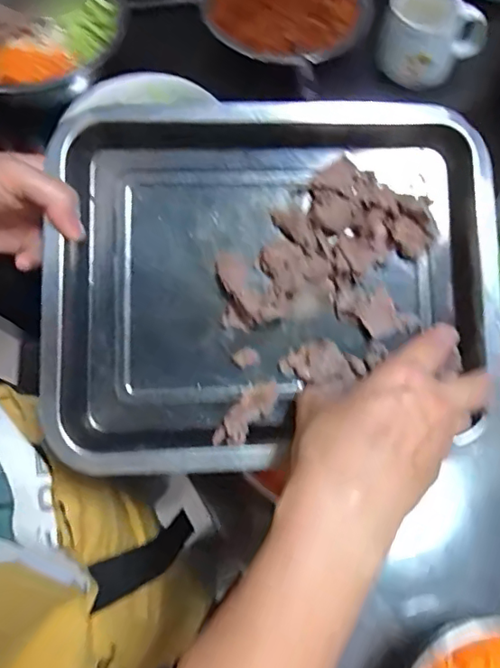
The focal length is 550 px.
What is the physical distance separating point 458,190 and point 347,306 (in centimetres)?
11.7

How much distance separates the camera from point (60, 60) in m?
0.645

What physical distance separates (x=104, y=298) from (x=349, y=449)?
8.07 inches

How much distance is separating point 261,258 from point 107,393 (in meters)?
0.136

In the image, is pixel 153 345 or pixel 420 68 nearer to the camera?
pixel 153 345

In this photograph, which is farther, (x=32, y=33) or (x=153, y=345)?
(x=32, y=33)

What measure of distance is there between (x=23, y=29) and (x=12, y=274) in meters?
0.349

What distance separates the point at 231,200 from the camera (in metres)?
0.381

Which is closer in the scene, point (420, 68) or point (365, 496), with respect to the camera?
point (365, 496)

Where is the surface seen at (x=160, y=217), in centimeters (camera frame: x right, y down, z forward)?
(-6.2, -8.2, 37.9)

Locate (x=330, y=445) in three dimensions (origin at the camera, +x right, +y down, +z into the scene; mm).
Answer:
(38, 51, 258)

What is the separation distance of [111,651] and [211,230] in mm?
307

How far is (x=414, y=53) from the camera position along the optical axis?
60.5 centimetres

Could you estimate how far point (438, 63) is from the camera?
23.48 inches

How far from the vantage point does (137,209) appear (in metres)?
0.380

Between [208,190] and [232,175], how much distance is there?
0.066 ft

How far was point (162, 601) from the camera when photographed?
516 mm

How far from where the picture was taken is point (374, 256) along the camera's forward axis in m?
0.364

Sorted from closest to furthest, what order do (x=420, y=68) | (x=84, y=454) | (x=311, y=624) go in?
(x=311, y=624), (x=84, y=454), (x=420, y=68)

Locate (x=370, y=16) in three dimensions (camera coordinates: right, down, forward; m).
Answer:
(0.149, -0.395, 0.639)

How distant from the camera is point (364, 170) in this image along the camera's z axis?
377 mm

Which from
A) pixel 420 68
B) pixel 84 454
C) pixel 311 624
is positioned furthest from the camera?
pixel 420 68

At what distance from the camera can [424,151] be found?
0.373 m
